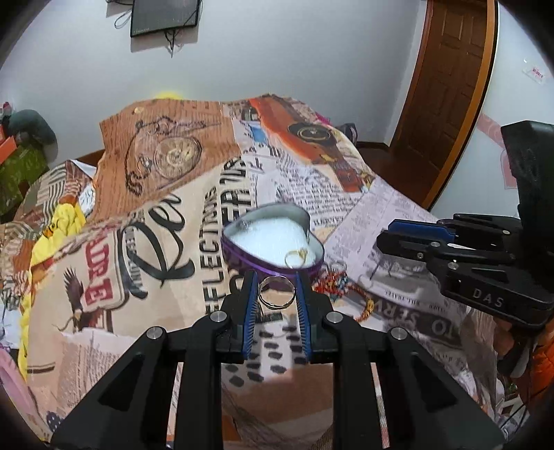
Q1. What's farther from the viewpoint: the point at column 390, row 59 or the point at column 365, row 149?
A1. The more distant is the point at column 365, row 149.

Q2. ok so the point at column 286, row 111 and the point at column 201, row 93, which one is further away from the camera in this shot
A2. The point at column 201, row 93.

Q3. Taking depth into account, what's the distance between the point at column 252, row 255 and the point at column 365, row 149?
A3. Just about 85 in.

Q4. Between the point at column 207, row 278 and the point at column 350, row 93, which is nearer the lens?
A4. Should be the point at column 207, row 278.

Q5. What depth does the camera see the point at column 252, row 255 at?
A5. It's roughly 7 in from the lens.

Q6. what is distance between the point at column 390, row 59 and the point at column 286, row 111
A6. Roughly 62 in.

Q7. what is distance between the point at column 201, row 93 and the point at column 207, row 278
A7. They're about 53 in apart.

